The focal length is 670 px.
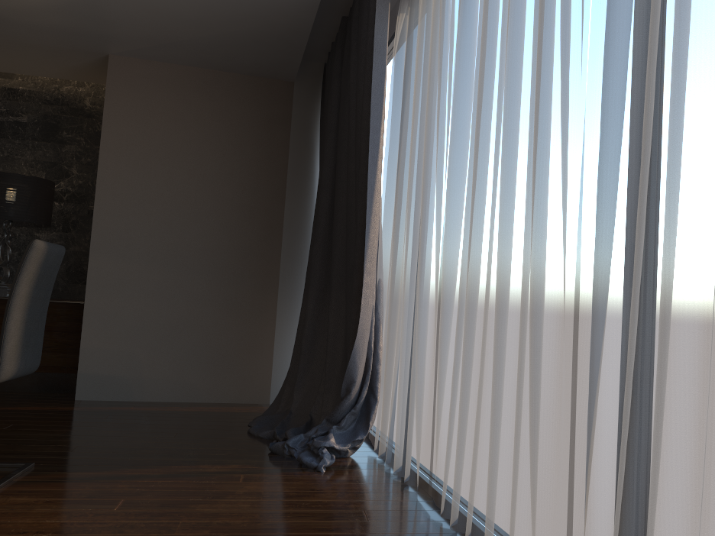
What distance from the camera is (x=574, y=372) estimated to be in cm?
166

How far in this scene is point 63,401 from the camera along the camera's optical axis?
4.87m

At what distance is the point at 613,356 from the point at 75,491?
2178 mm

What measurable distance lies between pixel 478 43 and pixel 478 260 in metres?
0.84

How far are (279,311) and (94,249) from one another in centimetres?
138

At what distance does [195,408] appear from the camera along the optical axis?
15.8ft

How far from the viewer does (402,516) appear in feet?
8.35

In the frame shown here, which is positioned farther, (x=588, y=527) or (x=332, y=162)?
(x=332, y=162)

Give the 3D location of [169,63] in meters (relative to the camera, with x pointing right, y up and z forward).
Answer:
(-1.40, 1.53, 5.16)

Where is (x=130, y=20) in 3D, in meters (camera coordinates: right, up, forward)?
(-1.43, 1.58, 4.41)

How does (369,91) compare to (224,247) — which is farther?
(224,247)

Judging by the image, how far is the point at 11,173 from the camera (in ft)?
17.5

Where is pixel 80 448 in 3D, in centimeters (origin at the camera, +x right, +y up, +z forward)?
(-135, -89, 346)

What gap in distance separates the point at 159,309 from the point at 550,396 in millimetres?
3829

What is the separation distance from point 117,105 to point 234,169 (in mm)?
934

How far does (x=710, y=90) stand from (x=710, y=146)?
11 cm

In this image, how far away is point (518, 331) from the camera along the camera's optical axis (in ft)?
6.69

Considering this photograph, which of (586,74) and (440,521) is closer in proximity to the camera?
(586,74)

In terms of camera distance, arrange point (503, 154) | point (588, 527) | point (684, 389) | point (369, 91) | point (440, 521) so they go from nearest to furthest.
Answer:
point (684, 389)
point (588, 527)
point (503, 154)
point (440, 521)
point (369, 91)

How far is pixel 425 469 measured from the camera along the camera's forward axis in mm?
2780

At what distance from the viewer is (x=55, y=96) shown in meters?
5.97

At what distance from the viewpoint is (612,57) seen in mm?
1505

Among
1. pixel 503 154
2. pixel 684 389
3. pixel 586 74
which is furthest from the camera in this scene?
pixel 503 154
